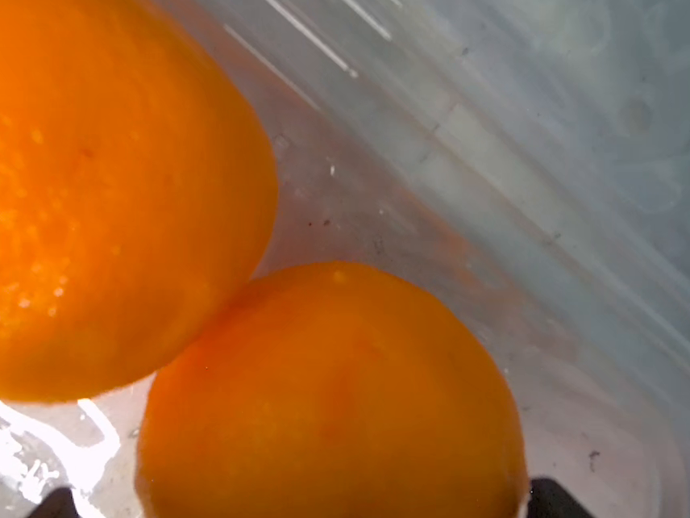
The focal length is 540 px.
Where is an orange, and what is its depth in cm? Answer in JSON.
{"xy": [332, 483], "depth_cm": 8.4}
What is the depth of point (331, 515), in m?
0.084
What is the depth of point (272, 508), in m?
0.085
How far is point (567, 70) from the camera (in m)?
0.145
